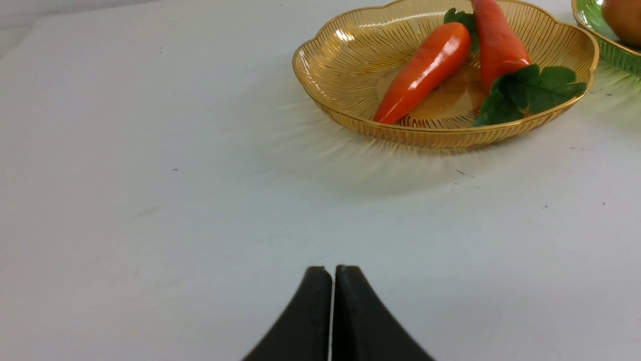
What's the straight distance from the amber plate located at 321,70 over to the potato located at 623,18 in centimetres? 27.6cm.
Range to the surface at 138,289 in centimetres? 27.9cm.
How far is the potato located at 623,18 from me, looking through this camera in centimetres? 40.8cm.
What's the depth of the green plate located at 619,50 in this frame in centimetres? 36.3cm.
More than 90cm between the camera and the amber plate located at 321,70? No.
